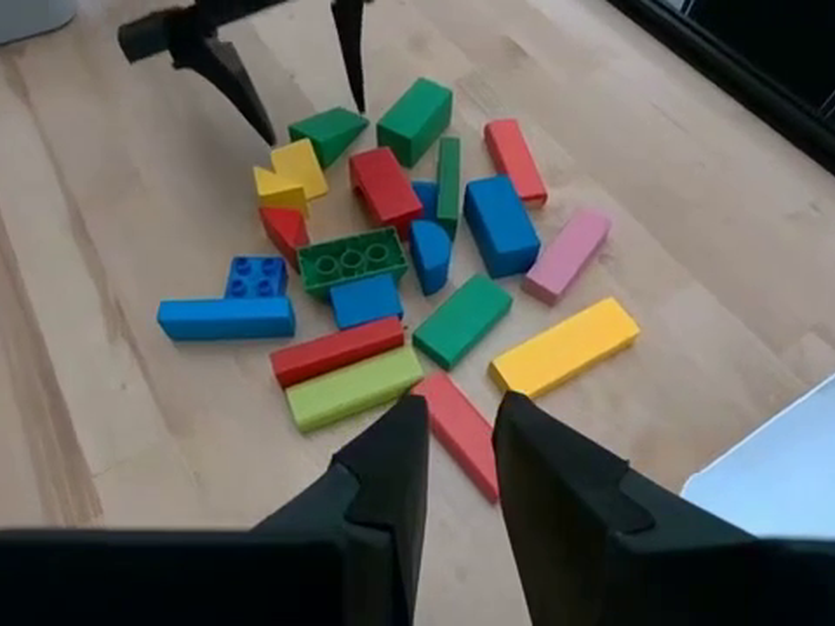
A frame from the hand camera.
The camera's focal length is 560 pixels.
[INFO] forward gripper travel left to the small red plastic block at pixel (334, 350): 19.2 cm.
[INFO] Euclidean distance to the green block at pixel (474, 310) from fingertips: 23.6 cm.
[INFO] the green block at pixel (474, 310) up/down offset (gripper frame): Down 6.2 cm.
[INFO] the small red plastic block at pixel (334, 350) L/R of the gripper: Left.
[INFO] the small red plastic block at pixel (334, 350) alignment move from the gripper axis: Left 5.5 cm and down 7.4 cm.
